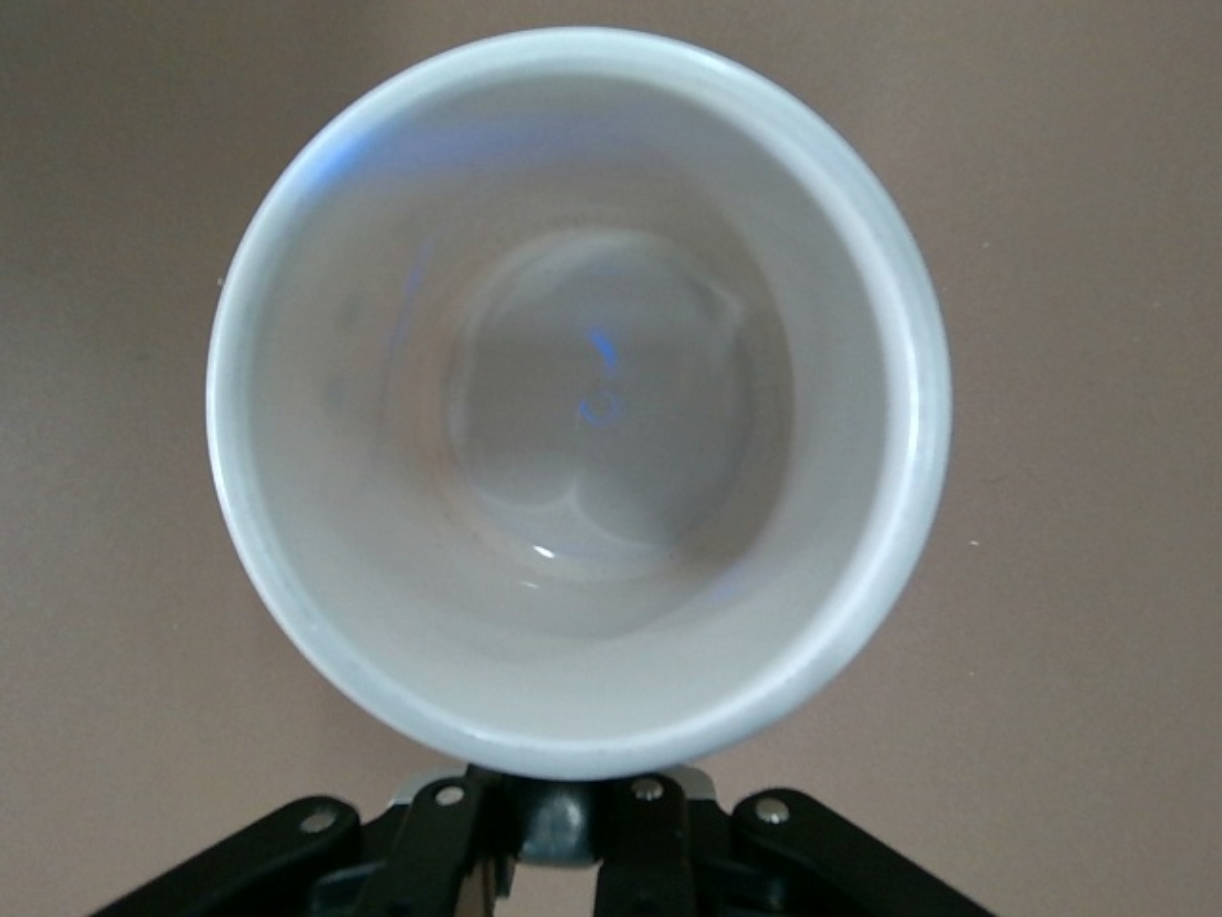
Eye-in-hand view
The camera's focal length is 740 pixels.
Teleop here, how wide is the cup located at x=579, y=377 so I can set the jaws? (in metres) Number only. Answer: 0.097
